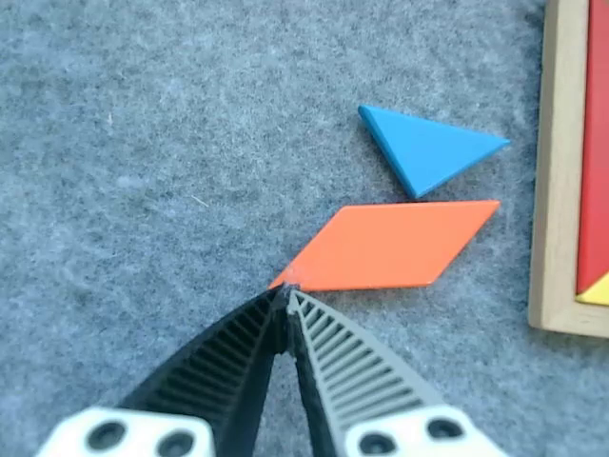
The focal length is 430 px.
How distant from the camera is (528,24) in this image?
0.144m

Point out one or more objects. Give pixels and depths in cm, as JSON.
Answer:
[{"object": "orange parallelogram", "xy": [389, 246], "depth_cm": 12.7}, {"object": "blue triangle", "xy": [428, 150], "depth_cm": 13.0}]

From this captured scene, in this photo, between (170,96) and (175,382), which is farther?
(170,96)

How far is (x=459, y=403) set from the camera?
0.132 metres

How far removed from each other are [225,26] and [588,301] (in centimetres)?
14.2

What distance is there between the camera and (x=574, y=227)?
0.421 feet

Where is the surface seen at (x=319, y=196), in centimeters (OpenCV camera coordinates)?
(0.5, -1.0, 13.8)

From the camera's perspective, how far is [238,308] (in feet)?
0.371

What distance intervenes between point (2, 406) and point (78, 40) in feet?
0.389

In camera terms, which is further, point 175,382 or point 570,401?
point 570,401

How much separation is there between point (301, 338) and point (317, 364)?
0.041ft

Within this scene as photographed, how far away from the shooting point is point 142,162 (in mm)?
139

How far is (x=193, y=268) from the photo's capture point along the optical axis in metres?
0.136

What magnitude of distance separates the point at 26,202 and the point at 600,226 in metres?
0.177

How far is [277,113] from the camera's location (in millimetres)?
141

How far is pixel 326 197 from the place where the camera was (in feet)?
0.453

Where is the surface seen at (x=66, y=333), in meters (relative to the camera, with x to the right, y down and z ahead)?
(-0.074, 0.032, 0.133)

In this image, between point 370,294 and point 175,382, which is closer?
point 175,382
